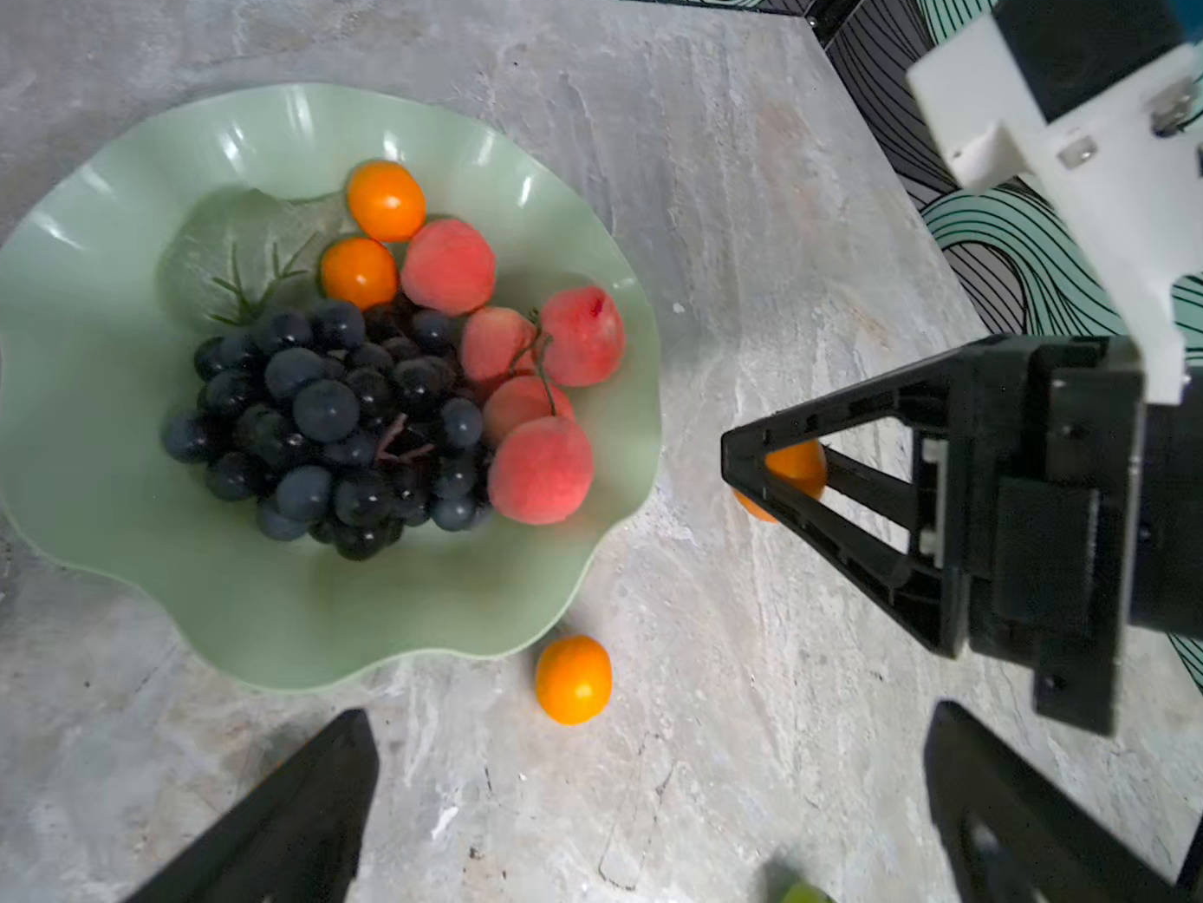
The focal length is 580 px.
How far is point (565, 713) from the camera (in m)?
0.241
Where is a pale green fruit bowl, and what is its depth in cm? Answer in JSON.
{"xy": [104, 494], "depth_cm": 17.7}
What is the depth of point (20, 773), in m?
0.183
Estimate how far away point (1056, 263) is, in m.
0.541
